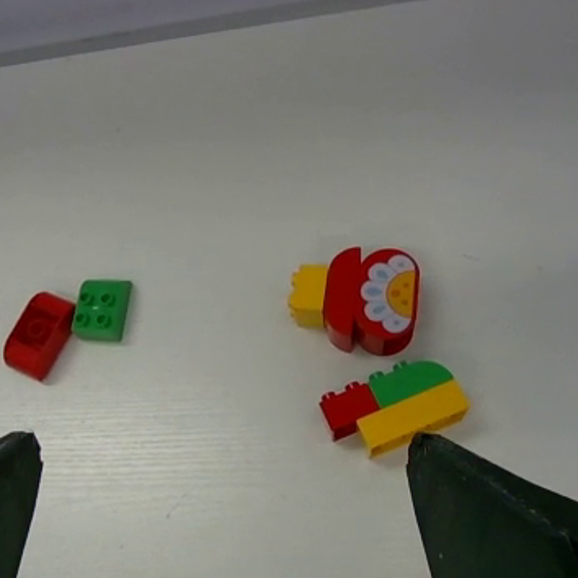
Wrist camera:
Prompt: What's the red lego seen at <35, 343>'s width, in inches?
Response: It measures about 1.5in.

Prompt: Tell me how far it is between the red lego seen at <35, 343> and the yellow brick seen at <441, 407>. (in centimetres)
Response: Looks like 27.8cm.

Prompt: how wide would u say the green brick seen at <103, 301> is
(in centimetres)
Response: Maybe 3.6cm.

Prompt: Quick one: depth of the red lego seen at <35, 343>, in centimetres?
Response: That's 46.0cm.

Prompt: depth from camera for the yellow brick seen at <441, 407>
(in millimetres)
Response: 374mm or so.

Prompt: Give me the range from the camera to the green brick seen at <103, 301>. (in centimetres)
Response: Somewhere near 45.8cm.

